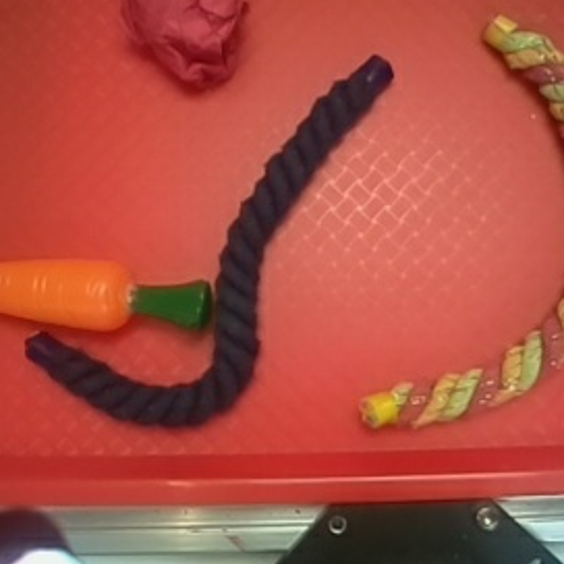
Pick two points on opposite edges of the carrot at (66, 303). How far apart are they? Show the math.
True size ≈ 2.7 cm
Edge pixels: (66, 260), (66, 328)
Apparent size = 328 − 260 = 68 px
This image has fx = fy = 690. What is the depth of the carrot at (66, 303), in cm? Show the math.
Depth = focal length × true size / apparent size = 690 × 2.7 / 68 = 27.4 cm
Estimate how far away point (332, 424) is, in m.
0.272
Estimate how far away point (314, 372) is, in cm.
27.3
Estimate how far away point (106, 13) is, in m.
0.284
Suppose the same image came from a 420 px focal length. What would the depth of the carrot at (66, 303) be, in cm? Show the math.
Depth = focal length × true size / apparent size = 420 × 2.7 / 68 = 16.7 cm
